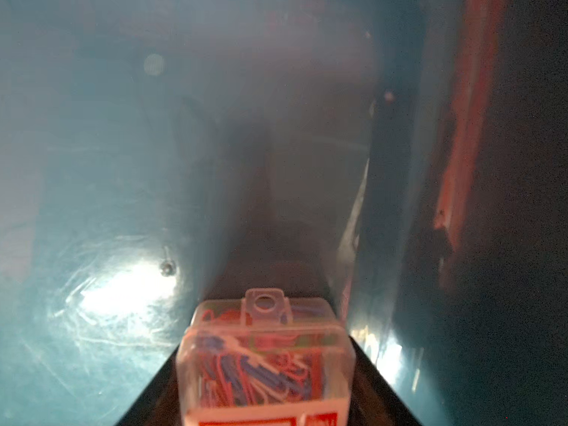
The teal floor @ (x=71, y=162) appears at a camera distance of 7.6 centimetres.
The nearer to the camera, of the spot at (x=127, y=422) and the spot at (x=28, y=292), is the spot at (x=127, y=422).
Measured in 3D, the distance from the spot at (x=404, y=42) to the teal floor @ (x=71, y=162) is 10.8 centimetres.
